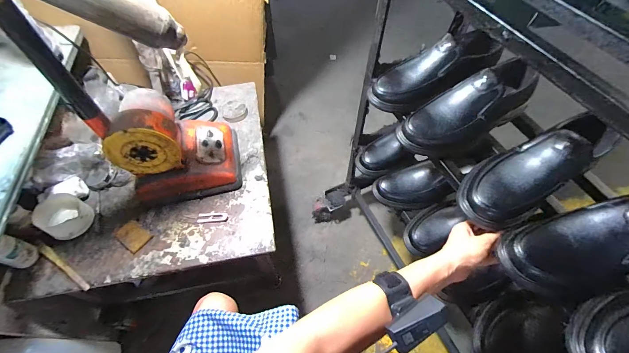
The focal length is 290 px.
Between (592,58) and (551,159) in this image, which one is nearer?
(592,58)

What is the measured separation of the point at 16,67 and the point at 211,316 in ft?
2.35

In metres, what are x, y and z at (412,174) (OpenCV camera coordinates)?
(0.231, -0.004, 0.677)

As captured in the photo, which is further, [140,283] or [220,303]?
[140,283]

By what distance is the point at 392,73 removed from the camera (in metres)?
0.55

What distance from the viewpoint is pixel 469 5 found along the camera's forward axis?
13.71 inches

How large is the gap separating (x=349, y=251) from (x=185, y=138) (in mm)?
649

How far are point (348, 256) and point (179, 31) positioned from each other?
2.689 feet

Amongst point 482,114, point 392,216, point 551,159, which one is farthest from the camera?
point 392,216

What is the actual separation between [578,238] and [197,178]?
0.68 m

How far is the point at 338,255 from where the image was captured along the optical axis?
1.01 m

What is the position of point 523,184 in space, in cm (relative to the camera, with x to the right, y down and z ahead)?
(29.3, 1.1, 40.2)

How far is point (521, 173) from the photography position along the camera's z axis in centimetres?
40.9

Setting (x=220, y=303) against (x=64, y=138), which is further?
(x=64, y=138)

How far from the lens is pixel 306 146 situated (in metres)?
1.27

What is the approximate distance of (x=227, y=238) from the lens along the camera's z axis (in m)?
0.65

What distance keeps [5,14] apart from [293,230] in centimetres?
83.9

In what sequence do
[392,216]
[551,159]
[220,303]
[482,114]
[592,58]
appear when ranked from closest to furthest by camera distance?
[592,58], [551,159], [482,114], [220,303], [392,216]

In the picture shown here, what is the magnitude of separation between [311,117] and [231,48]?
20.49 inches

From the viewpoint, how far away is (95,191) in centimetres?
69.5

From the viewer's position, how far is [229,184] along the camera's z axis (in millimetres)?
693

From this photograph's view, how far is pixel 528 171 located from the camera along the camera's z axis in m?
0.41

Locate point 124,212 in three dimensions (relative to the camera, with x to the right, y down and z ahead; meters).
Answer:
(-0.451, 0.086, 0.681)
